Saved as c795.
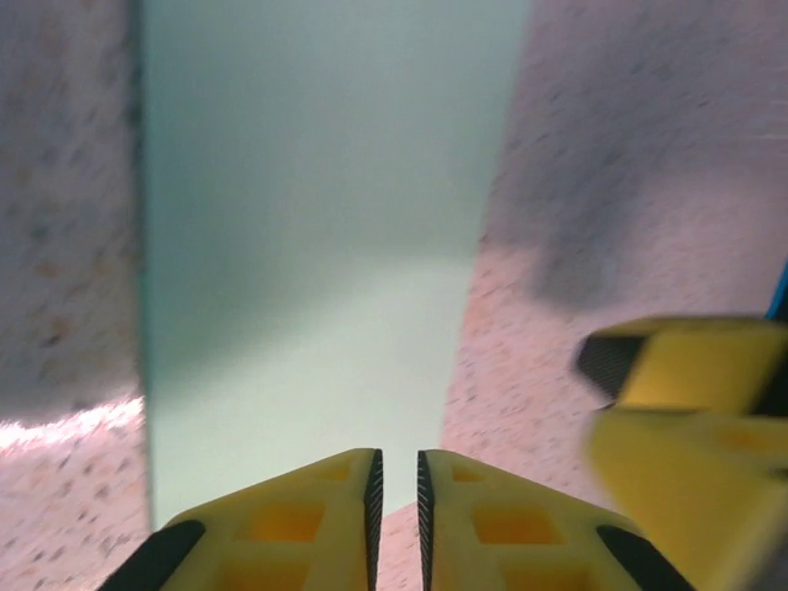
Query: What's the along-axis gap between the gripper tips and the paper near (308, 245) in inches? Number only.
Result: 1.7
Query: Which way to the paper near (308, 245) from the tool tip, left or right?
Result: left
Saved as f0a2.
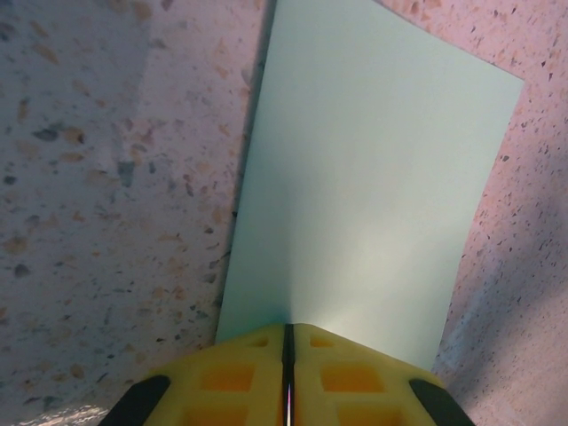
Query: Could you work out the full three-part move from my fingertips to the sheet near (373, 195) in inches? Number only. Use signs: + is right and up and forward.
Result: 0.9, 1.4, 0.7
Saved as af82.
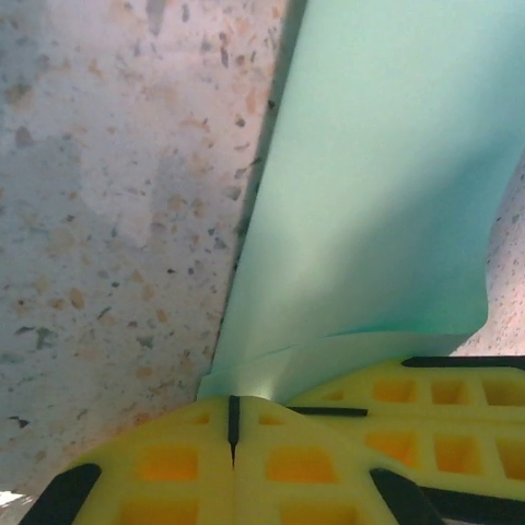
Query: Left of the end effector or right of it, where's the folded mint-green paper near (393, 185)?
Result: right
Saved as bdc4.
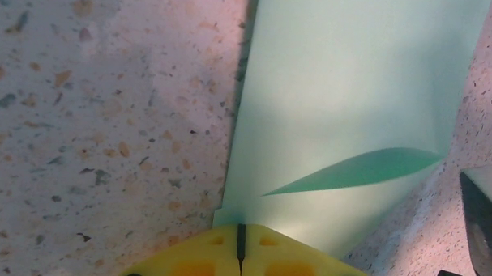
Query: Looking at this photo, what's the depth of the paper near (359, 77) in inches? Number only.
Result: 3.7
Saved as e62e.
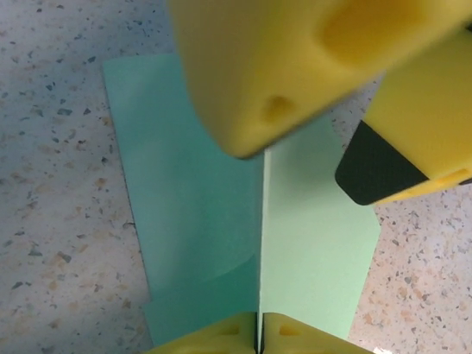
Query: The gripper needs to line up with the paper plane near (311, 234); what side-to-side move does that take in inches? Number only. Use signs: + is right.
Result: 0.8
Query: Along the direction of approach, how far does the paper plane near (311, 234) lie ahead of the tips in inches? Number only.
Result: 1.8
